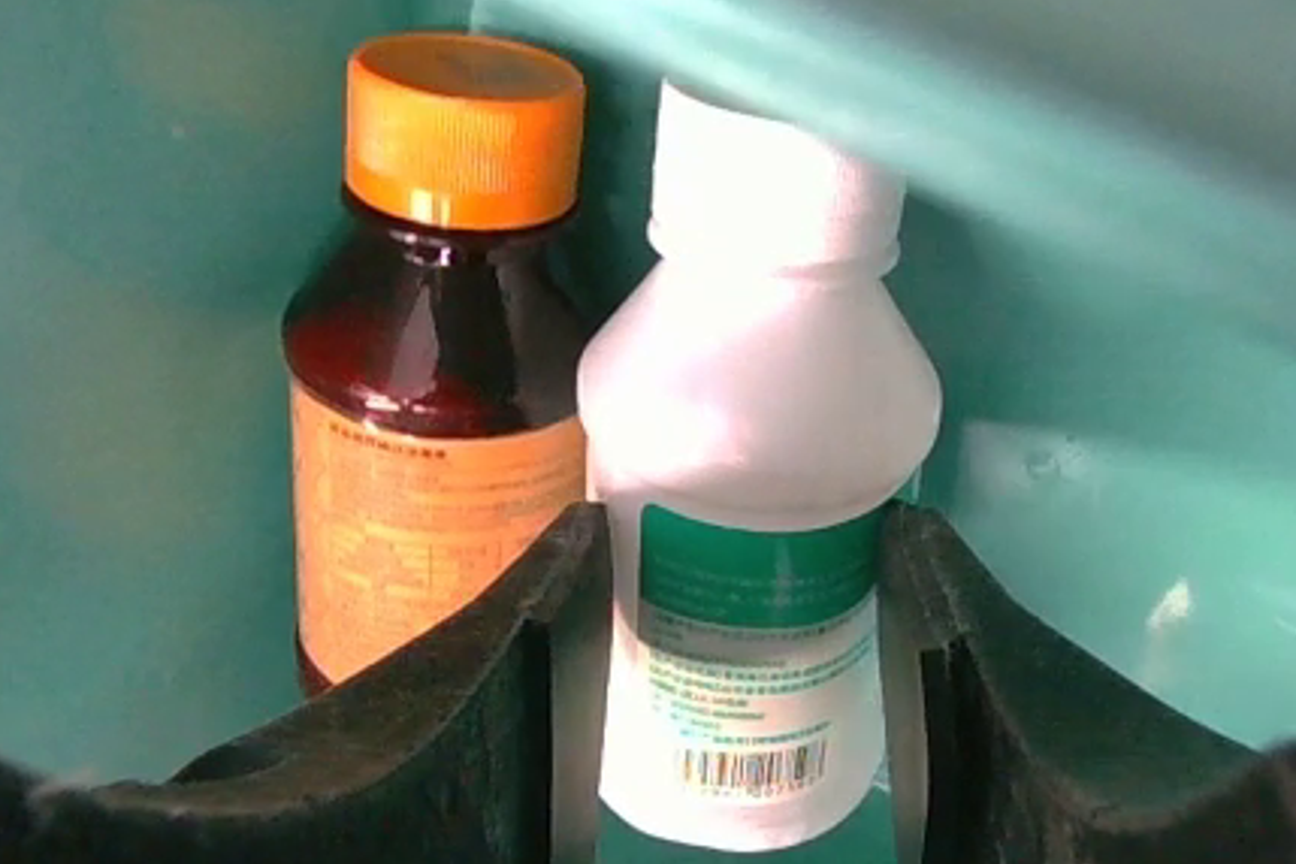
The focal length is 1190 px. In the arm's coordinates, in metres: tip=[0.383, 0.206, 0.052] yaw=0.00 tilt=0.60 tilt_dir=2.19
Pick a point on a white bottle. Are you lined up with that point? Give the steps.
White bottle: pixel (741, 406)
Where the gripper would land if lowered vertically: (751, 526)
Error right in the image ≈ 0.002 m
Error up in the image ≈ 0.020 m
Image right, in the arm's axes = (cos(yaw), sin(yaw)) = (cos(0.00), sin(0.00)) = (1.000, 0.000)
Image up, in the arm's axes = (-sin(yaw), cos(yaw)) = (0.000, 1.000)
Move = error right × image right + error up × image up = 0.002 × (1.000, 0.000) + 0.020 × (0.000, 1.000) = (0.002, 0.020) m
Target = tip + move = (0.383, 0.206) + (0.002, 0.020) = (0.385, 0.226) m
Distance to move = √(0.002² + 0.020²) = 0.02010 m
Lined up (within 0.02 m)? 0.02010 ≥ 0.02, so no
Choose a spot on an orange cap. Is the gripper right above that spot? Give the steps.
Orange cap: pixel (463, 140)
Where the gripper would land if lowered vertically: (751, 526)
Error right in the image ≈ -0.034 m
Error up in the image ≈ 0.047 m
Image right, in the arm's axes = (cos(yaw), sin(yaw)) = (cos(0.00), sin(0.00)) = (1.000, 0.000)
Image up, in the arm's axes = (-sin(yaw), cos(yaw)) = (0.000, 1.000)
Move = error right × image right + error up × image up = -0.034 × (1.000, 0.000) + 0.047 × (0.000, 1.000) = (-0.034, 0.047) m
Target = tip + move = (0.383, 0.206) + (-0.034, 0.047) = (0.349, 0.253) m
Distance to move = √((-0.034)² + 0.047²) = 0.058 m
Lined up (within 0.02 m)? 0.058 ≥ 0.02, so no
